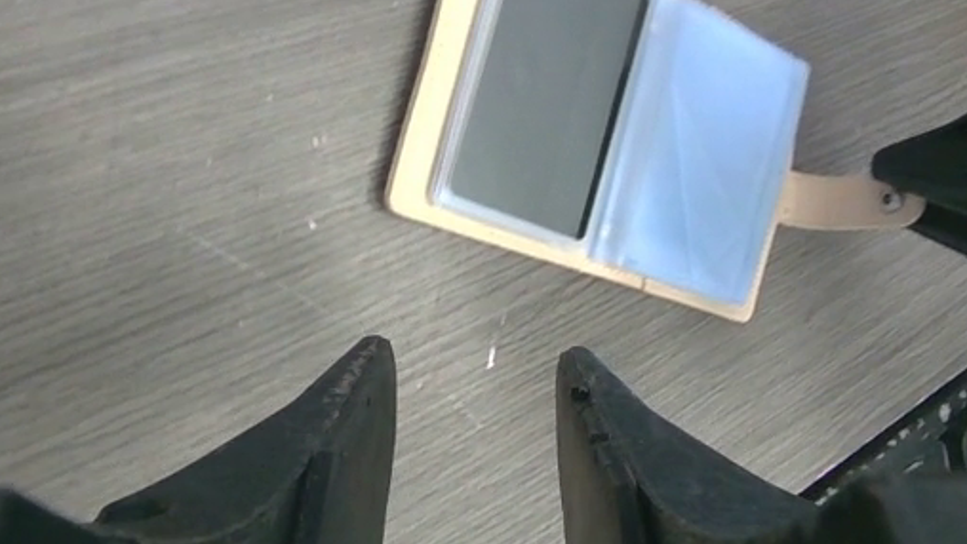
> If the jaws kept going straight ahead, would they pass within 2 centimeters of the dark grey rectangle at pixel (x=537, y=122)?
No.
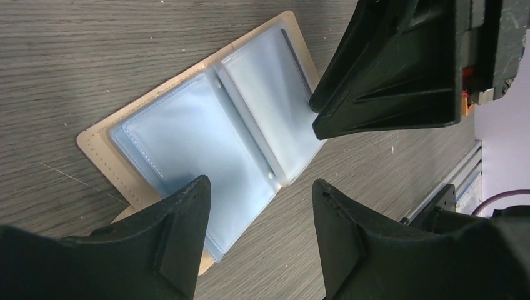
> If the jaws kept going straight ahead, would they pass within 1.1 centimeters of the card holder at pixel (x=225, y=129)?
No.
